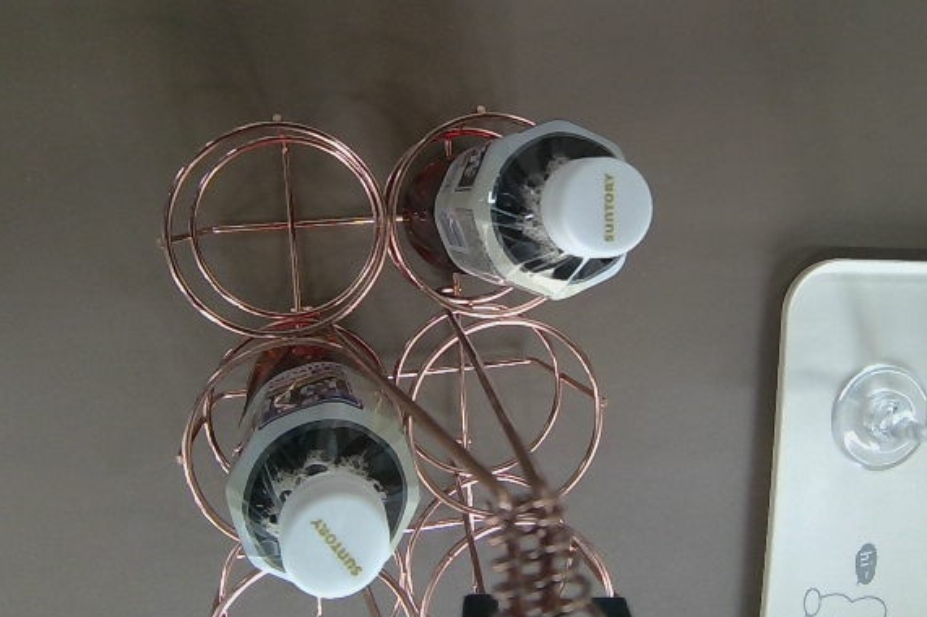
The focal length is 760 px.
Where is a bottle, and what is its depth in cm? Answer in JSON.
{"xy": [320, 489], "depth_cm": 21.7}
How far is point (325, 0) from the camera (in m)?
0.410
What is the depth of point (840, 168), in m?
0.475
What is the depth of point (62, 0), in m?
0.386
